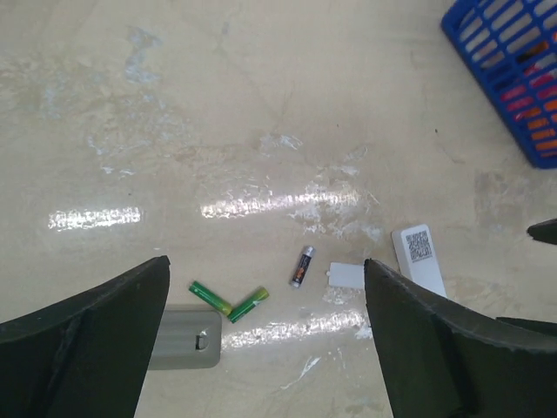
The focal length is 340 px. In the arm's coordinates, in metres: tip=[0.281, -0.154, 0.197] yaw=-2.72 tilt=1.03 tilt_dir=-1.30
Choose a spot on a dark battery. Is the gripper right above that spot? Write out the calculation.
Dark battery: pixel (308, 252)
Going straight down, the gripper lands at: (227, 268)
Offset right in the image ≈ 0.077 m
Offset up in the image ≈ 0.015 m
Image right, in the arm's axes = (cos(yaw), sin(yaw)) = (cos(-2.72), sin(-2.72)) = (-0.912, -0.409)
Image up, in the arm's axes = (-sin(yaw), cos(yaw)) = (0.409, -0.912)
Move = offset right · image right + offset up · image up = 0.077 · (-0.912, -0.409) + 0.015 · (0.409, -0.912) = (-0.064, -0.045) m
Goal = tip + move = (0.281, -0.154) + (-0.064, -0.045) = (0.217, -0.199) m
Distance to move = √((-0.064)² + (-0.045)²) = 0.078 m
Lined up (within 0.02 m)? 0.078 ≥ 0.02, so no
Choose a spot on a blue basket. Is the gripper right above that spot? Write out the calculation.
Blue basket: pixel (503, 38)
Going straight down, the gripper lands at: (227, 268)
Offset right in the image ≈ 0.280 m
Offset up in the image ≈ 0.243 m
Image right, in the arm's axes = (cos(yaw), sin(yaw)) = (cos(-2.72), sin(-2.72)) = (-0.912, -0.409)
Image up, in the arm's axes = (-sin(yaw), cos(yaw)) = (0.409, -0.912)
Move = offset right · image right + offset up · image up = 0.280 · (-0.912, -0.409) + 0.243 · (0.409, -0.912) = (-0.156, -0.336) m
Goal = tip + move = (0.281, -0.154) + (-0.156, -0.336) = (0.125, -0.490) m
Distance to move = √((-0.156)² + (-0.336)²) = 0.370 m
Lined up (within 0.02 m)? 0.370 ≥ 0.02, so no
